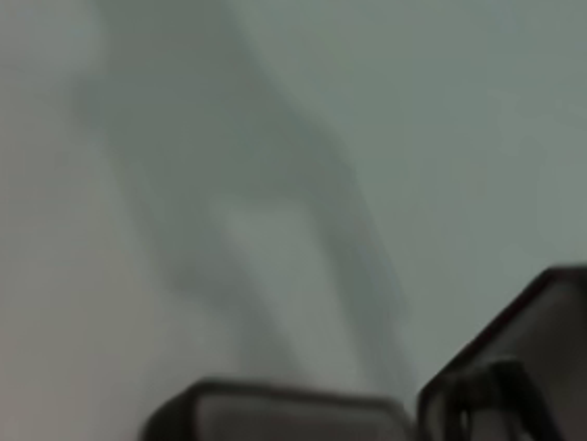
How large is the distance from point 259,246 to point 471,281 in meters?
0.081

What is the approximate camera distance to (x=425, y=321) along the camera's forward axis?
28.9cm

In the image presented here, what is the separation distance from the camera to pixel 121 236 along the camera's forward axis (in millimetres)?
224

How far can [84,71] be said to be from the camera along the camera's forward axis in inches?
9.37

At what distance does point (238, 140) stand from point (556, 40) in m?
0.226

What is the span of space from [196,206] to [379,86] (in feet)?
0.324

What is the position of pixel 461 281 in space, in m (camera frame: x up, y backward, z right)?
(-0.015, -0.309, 0.041)

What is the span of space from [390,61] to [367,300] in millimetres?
92

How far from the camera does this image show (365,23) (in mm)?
339

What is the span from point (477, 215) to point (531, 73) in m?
0.104

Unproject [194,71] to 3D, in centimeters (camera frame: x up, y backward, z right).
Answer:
(3.1, -26.6, -2.1)

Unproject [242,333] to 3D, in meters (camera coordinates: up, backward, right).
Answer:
(-0.021, -0.236, -0.009)

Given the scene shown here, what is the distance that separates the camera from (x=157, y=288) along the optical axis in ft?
0.737

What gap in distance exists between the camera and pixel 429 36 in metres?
0.369

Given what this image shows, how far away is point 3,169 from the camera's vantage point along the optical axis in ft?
0.691

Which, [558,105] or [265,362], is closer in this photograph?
[265,362]

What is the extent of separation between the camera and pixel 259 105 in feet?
0.914

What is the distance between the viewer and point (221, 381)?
221 millimetres

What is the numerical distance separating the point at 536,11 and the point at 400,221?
18.3 centimetres
